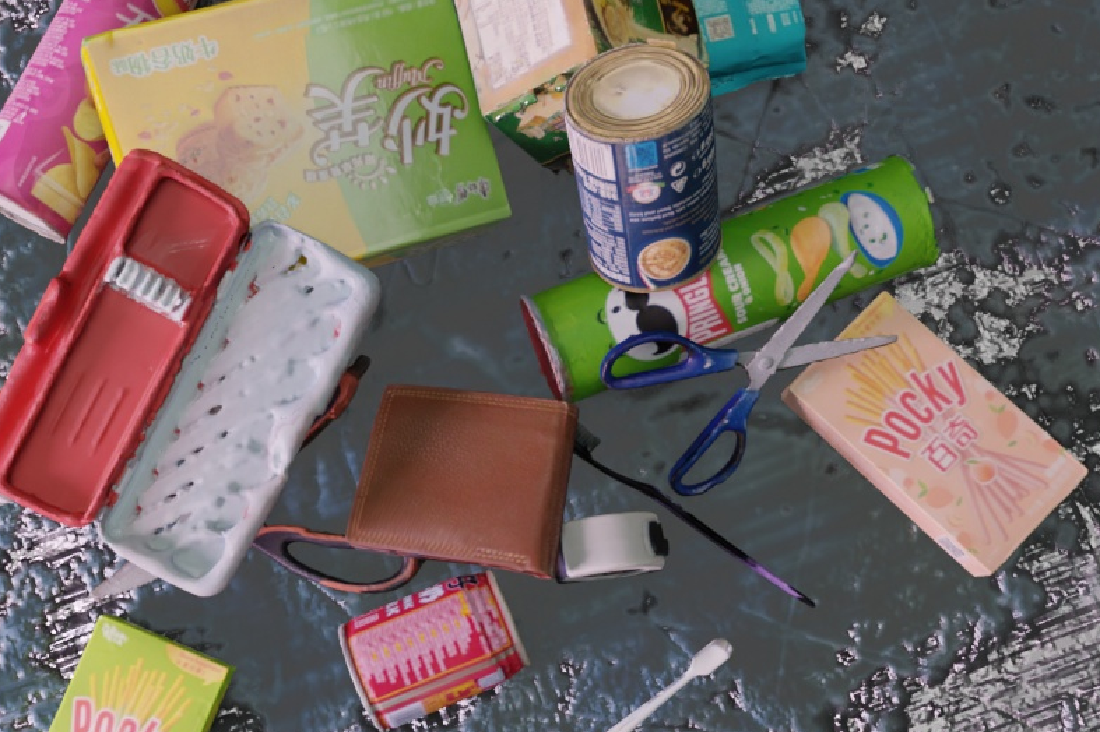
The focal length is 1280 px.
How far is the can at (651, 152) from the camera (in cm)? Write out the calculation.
Edges: (633, 43), (653, 291)
Real size across the line of sight ~ 13.2 cm
Size in the image = sqrt((653 - 633)**2 + (291 - 43)**2) = 249 px
Distance = focal length * real size / size in the image = 1280 * 13.2 / 249 = 67.9 cm
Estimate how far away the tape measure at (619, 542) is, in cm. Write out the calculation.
Edges: (559, 555), (667, 541)
Real size across the line of sight ~ 6.2 cm
Size in the image = sqrt((667 - 559)**2 + (555 - 541)**2) = 109 px
Distance = focal length * real size / size in the image = 1280 * 6.2 / 109 = 72.8 cm
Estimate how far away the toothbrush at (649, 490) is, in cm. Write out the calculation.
Edges: (575, 430), (809, 607)
Real size across the line of sight ~ 17.3 cm
Size in the image = sqrt((809 - 575)**2 + (607 - 430)**2) = 293 px
Distance = focal length * real size / size in the image = 1280 * 17.3 / 293 = 75.6 cm
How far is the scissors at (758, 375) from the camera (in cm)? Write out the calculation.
Edges: (668, 484), (893, 337)
Real size across the line of sight ~ 15.1 cm
Size in the image = sqrt((893 - 668)**2 + (484 - 337)**2) = 269 px
Distance = focal length * real size / size in the image = 1280 * 15.1 / 269 = 71.9 cm
